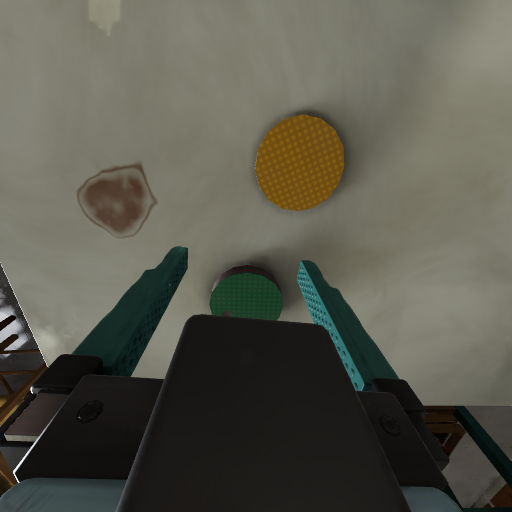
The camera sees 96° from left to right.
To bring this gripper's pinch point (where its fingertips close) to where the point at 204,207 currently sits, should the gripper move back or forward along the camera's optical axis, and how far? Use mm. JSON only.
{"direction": "forward", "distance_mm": 81}

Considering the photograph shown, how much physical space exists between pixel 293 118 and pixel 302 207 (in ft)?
0.276

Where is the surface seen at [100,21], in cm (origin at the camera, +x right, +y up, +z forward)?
(-12.6, 19.0, 18.6)

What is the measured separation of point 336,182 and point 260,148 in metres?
0.085

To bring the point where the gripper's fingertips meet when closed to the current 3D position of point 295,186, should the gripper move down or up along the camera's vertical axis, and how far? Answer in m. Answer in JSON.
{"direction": "up", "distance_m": 0.078}

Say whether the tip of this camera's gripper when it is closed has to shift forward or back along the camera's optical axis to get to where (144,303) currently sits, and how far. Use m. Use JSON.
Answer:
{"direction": "back", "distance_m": 0.069}

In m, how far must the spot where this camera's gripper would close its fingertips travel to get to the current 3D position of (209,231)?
0.108

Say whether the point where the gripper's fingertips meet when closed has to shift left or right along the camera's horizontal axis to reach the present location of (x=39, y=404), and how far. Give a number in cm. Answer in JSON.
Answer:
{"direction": "left", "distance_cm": 4.4}

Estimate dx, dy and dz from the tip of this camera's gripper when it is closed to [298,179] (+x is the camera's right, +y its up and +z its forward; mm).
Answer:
(52, 84, 67)

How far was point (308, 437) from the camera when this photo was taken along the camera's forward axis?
0.097 feet

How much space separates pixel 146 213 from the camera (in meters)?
0.250

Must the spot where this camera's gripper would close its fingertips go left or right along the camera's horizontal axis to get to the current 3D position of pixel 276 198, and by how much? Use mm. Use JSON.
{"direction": "right", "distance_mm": 30}

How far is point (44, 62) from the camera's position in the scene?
0.640ft

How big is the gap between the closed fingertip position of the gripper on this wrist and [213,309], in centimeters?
13.4

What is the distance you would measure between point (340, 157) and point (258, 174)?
83 mm

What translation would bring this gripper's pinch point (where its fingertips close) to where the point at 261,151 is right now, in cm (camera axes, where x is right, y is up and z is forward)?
(1.4, 10.8, 5.5)

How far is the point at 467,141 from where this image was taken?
0.755 feet

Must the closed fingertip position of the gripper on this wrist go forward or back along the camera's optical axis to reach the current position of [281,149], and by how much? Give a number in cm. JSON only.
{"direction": "forward", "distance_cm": 5.5}

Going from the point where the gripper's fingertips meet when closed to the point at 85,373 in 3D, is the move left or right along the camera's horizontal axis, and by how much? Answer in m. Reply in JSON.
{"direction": "left", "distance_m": 0.039}

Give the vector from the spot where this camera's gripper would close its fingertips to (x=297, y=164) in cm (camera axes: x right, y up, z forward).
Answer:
(5.0, 9.7, 6.1)
